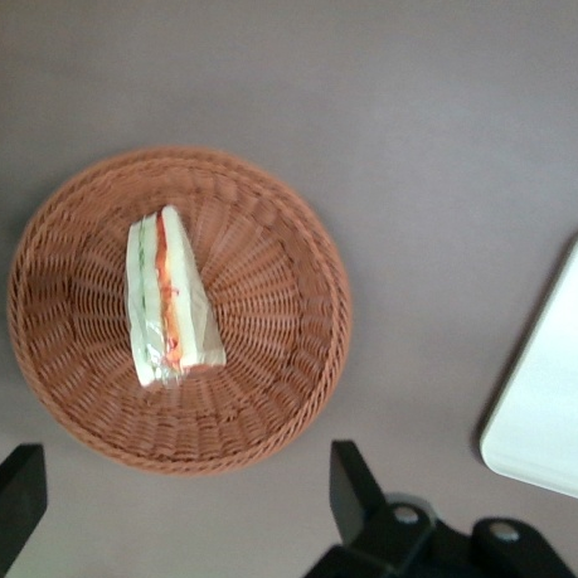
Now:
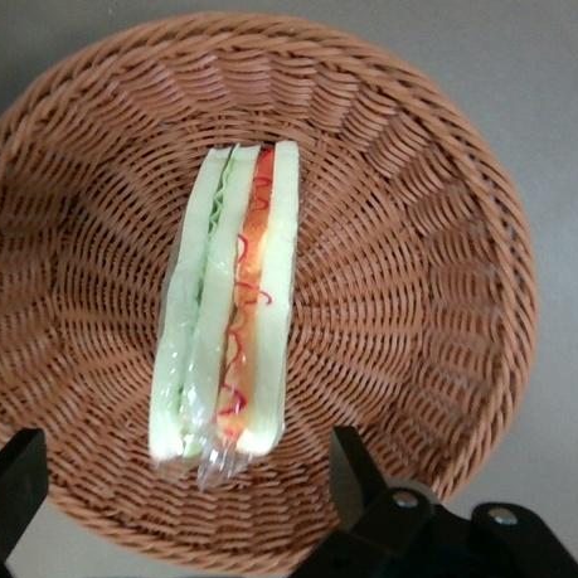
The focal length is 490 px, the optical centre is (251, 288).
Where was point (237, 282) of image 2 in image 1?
[161, 290]
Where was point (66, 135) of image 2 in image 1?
[51, 249]
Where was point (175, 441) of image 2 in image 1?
[151, 373]
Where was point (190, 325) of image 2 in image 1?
[143, 320]
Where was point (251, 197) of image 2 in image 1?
[157, 243]
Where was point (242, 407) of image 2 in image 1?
[175, 346]
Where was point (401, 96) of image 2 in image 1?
[210, 167]
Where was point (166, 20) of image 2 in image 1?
[80, 174]
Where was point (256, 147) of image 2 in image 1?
[154, 216]
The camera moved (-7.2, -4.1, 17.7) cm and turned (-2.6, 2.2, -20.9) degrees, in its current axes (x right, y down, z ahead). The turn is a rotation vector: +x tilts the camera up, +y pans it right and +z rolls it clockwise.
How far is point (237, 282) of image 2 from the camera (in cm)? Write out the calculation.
Match in image 1: (161, 290)
Lens distortion: small
Without the rotation = (161, 290) rotated by (2.6, -2.2, 20.9) degrees = (151, 232)
Parallax in x = 151 - 237 = -86 px
Pixels from centre = 151 - 251 = -100 px
Depth = (focal length · move right - pixels from centre · move ahead) / parallax = (490 · (-7.2) - (-100) · 17.7) / (-86) = (-3528 - (-1770)) / (-86) = -1758 / (-86) = 20.4 cm
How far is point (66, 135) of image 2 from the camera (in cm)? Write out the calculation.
Match in image 1: (51, 249)
Lens distortion: small
Without the rotation = (51, 249) rotated by (2.6, -2.2, 20.9) degrees = (59, 152)
Parallax in y = 152 - 135 = 17 px
Pixels from centre = 152 - 288 = -136 px
Depth = (focal length · move down - pixels from centre · move ahead) / parallax = (490 · (-4.1) - (-136) · 17.7) / 17 = (-2009 - (-2407.2)) / 17 = 398.2 / 17 = 23.4 cm
